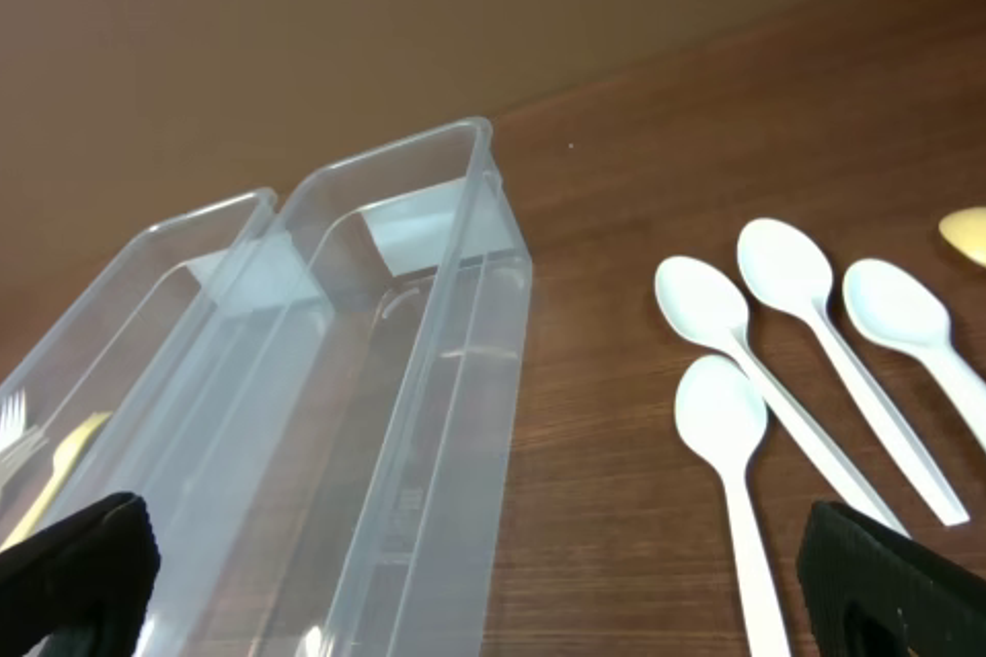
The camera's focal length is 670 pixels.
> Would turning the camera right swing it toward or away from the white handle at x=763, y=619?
toward
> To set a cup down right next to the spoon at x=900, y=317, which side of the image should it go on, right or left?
right
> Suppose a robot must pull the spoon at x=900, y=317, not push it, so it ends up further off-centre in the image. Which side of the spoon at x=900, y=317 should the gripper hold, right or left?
right
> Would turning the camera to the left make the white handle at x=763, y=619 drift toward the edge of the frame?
yes
